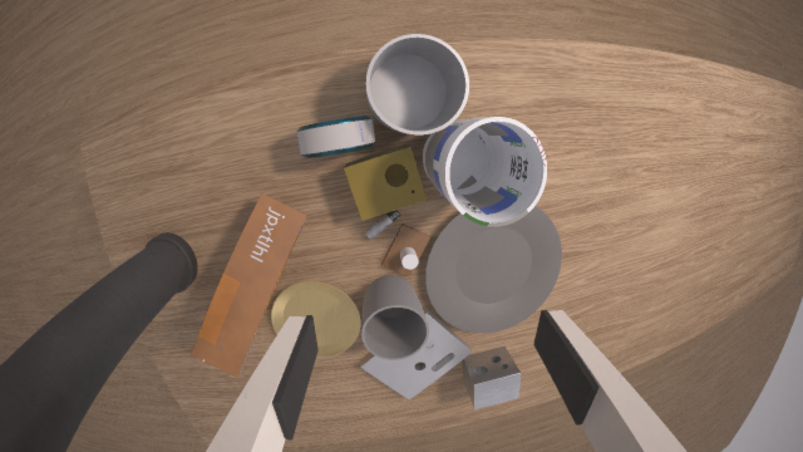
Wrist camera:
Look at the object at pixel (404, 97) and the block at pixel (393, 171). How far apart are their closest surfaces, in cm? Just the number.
1.4
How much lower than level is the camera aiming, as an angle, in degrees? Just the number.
72
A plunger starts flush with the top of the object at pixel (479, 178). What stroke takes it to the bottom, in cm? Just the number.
14.1
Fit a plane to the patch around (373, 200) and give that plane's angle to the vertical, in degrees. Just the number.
90
